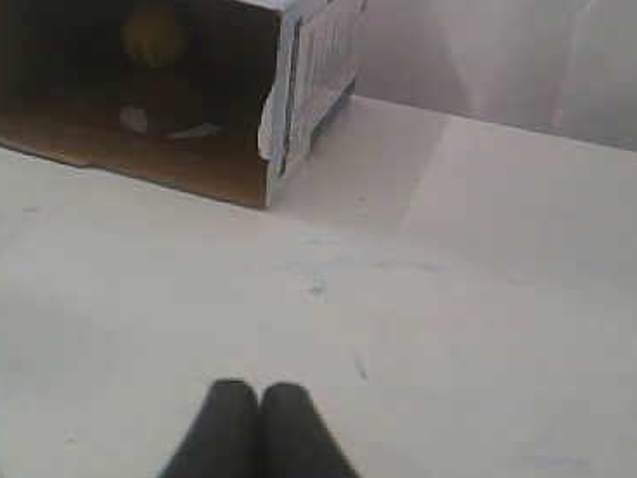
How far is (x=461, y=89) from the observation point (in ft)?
2.617

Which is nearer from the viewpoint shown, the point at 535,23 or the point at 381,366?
the point at 381,366

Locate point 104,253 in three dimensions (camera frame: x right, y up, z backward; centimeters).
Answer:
(-12.5, -0.9, -49.0)

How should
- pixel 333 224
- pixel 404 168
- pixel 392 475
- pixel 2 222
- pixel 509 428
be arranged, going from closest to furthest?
pixel 392 475 → pixel 509 428 → pixel 2 222 → pixel 333 224 → pixel 404 168

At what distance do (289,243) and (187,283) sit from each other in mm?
79

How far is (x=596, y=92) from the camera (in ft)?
2.509

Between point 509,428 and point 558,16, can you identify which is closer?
point 509,428

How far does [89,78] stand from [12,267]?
0.284m

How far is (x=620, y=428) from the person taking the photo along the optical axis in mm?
419

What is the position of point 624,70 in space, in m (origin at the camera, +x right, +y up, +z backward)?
(0.260, 0.145, -0.751)

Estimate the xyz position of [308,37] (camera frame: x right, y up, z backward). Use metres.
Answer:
(-0.006, 0.129, -0.543)

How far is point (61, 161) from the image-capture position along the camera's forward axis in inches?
22.92

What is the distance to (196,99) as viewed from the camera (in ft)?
2.286

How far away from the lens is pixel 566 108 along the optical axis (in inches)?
30.65

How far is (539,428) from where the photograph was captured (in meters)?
0.412

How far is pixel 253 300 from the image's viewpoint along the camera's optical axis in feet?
1.538

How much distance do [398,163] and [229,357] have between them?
267mm

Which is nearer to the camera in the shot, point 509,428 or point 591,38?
point 509,428

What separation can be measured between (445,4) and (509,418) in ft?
1.504

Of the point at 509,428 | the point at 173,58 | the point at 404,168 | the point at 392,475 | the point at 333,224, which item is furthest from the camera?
the point at 173,58

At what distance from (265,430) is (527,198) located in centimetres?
54.5

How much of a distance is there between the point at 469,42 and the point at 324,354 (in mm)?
433

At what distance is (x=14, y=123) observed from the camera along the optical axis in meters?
0.616
